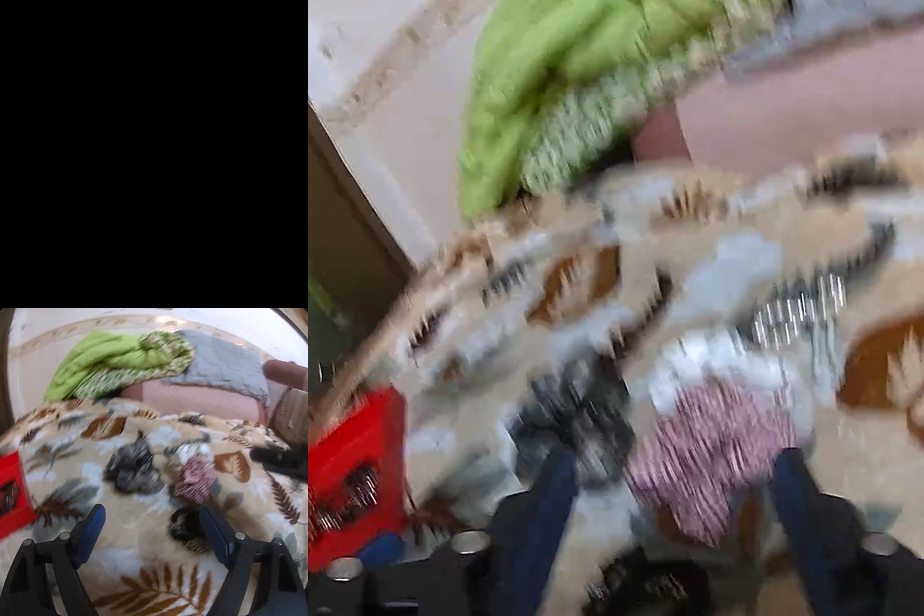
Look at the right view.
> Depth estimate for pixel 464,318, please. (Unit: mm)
Somewhere near 625 millimetres.
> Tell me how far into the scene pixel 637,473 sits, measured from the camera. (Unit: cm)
Maybe 23.1 centimetres.
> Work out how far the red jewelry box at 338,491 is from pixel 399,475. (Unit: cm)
It comes to 7.3 centimetres.
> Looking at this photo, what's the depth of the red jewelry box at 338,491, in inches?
14.4 inches.
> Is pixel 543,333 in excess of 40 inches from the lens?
No
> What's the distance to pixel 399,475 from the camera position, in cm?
Its depth is about 39.5 centimetres.
